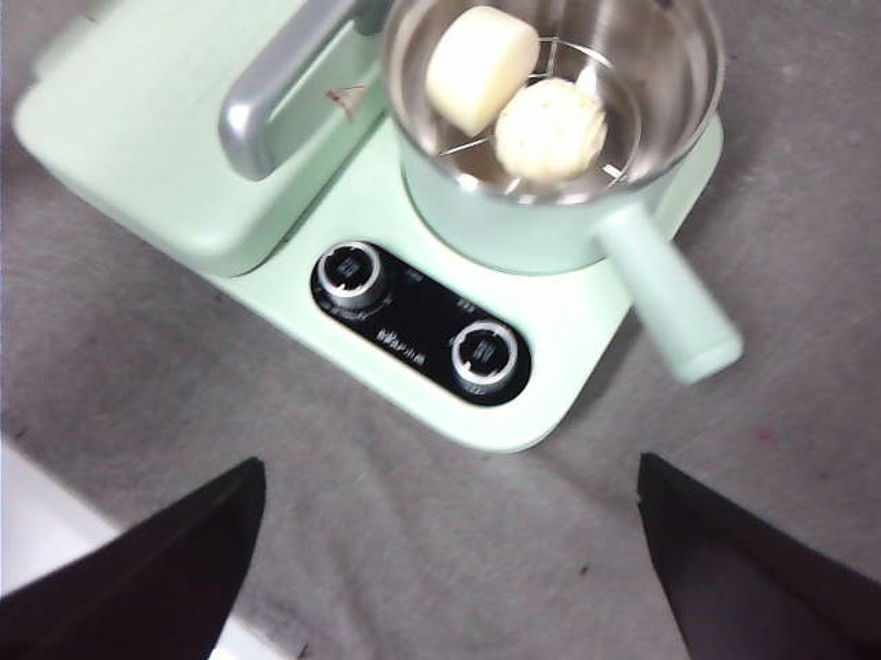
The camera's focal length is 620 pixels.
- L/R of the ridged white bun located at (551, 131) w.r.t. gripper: right
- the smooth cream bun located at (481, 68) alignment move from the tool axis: right 1.4 cm and up 8.1 cm
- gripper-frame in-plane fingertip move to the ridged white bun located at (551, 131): right 4.7 cm and up 5.3 cm
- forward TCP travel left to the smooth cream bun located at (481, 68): 22.0 cm
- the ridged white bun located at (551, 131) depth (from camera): 29.4 cm
